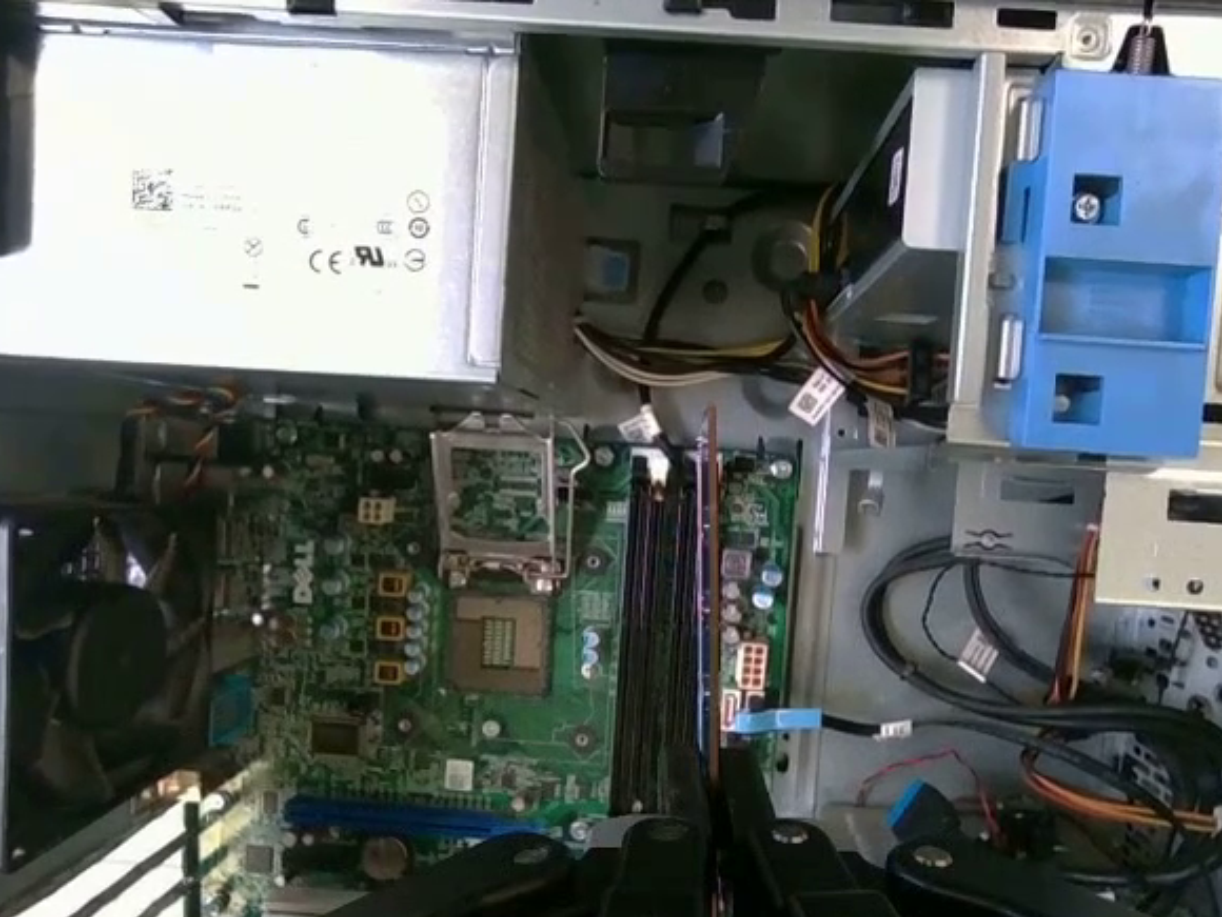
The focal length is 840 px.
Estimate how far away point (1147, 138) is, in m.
0.177
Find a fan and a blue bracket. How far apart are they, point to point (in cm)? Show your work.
Fan: at (91, 599), depth ≈ 23.8 cm
Blue bracket: at (1111, 220), depth ≈ 18.1 cm
Difference in the image plane ≈ 27.8 cm
Depth difference = 23.8 − 18.1 = 5.7 cm
Straight-line distance = √(difference in the image plane² + depth difference²) = √(27.8² + 5.7²) = 28.4 cm
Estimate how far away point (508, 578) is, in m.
0.342
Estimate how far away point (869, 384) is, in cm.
30.6
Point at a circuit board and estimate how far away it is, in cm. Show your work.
Position in the image: (432, 715)
Edges: (233, 691), (613, 714)
Span in the image = √((613 − 233)² + (714 − 691)²) = 381 px
Actual span ≈ 16.0 cm
Depth = focal length × actual span ÷ span in the image = 840 × 16.0 ÷ 381 = 35.3 cm
